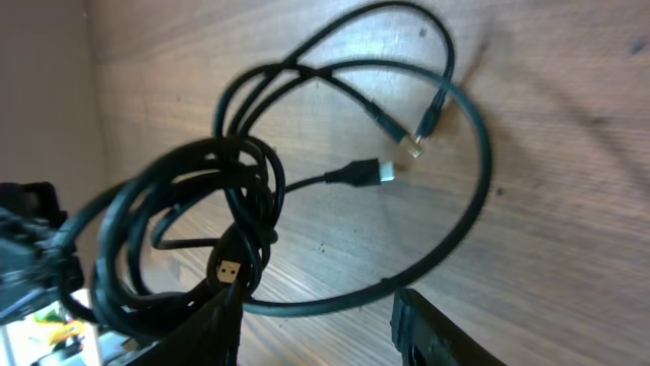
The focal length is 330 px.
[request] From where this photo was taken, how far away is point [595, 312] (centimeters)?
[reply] 18.6 cm
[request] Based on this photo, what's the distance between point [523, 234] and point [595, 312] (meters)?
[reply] 0.055 m
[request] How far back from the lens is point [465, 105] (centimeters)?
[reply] 21.0 cm
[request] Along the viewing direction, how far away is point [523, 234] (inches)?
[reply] 8.0 in
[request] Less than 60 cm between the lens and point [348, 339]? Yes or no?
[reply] Yes
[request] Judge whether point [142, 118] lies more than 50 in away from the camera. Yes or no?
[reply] No
